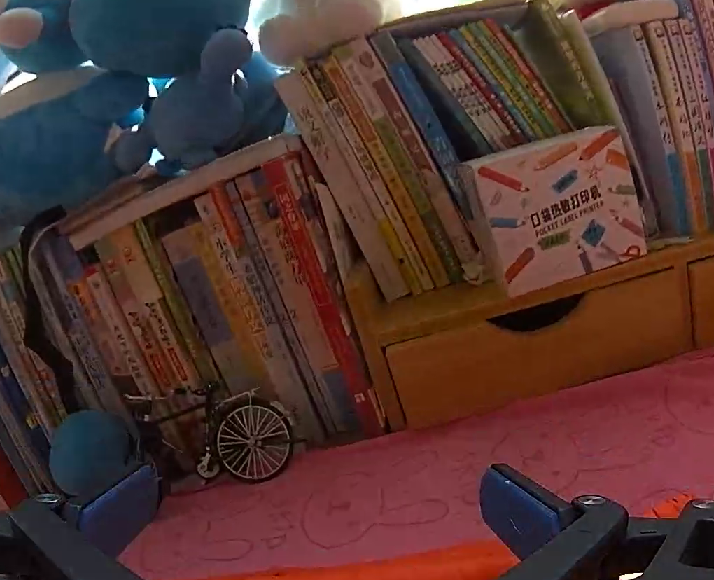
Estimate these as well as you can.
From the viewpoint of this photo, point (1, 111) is 35cm away.
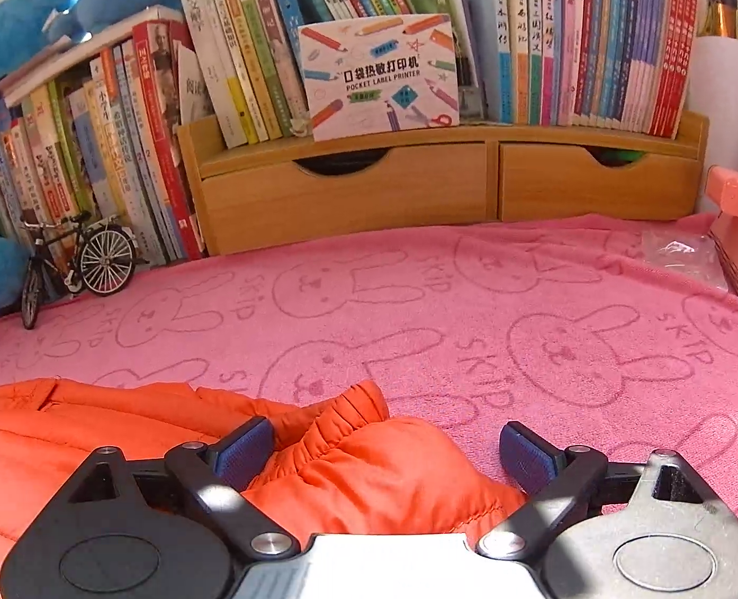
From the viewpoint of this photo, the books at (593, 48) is 27cm away.
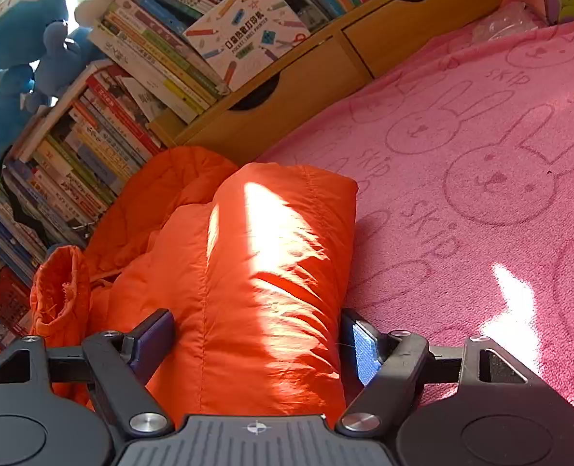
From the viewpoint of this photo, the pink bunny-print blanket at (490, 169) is 18cm away.
